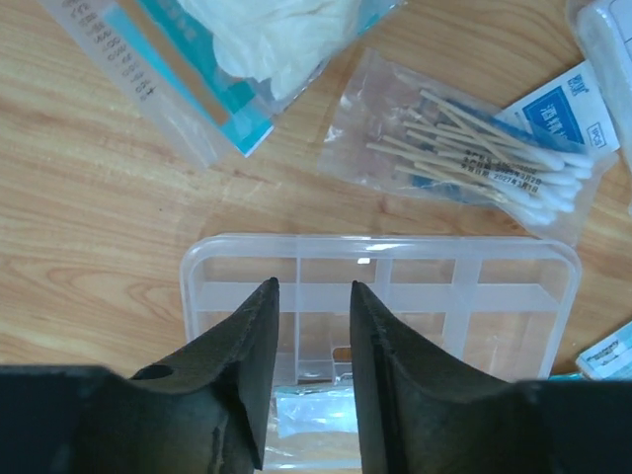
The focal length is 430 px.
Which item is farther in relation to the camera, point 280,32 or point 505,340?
point 505,340

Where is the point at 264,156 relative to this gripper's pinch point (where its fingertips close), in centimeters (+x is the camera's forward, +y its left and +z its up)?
(6.3, 2.5, 5.9)

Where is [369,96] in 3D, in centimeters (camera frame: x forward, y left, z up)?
(20.3, -2.5, 6.7)

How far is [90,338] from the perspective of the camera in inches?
9.76

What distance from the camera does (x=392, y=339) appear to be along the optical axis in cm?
9.4

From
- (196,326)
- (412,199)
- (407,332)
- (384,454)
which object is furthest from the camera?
(196,326)

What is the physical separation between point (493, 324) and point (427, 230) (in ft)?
0.26

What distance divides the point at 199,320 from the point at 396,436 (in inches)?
7.87

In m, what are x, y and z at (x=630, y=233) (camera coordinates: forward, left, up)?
(0.239, -0.178, 0.002)

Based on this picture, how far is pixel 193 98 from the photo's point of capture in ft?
0.59

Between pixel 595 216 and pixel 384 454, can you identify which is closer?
pixel 384 454

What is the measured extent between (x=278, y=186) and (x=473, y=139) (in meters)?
0.10

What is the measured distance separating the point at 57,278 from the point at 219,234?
0.307 ft

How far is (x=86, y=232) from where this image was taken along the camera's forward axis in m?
0.22

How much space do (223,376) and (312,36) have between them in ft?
0.47

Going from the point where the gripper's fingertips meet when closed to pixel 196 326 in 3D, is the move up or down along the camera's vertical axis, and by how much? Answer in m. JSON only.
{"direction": "down", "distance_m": 0.033}

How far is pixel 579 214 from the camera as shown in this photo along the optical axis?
8.34 inches

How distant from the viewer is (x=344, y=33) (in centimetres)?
17.3

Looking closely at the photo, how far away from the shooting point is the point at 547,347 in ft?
0.88

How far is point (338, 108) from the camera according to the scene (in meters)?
0.20

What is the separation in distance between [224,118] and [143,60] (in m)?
0.04

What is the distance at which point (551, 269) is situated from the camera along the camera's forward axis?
0.804 feet

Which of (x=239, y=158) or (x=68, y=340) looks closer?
(x=239, y=158)

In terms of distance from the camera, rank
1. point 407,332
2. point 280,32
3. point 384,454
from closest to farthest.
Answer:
point 384,454 → point 407,332 → point 280,32

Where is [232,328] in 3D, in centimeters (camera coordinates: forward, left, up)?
(10.0, 1.9, -2.1)

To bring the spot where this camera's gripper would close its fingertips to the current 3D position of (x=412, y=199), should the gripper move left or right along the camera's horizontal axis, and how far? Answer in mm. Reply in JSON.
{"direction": "right", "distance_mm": 52}

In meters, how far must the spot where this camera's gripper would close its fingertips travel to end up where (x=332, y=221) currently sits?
0.08
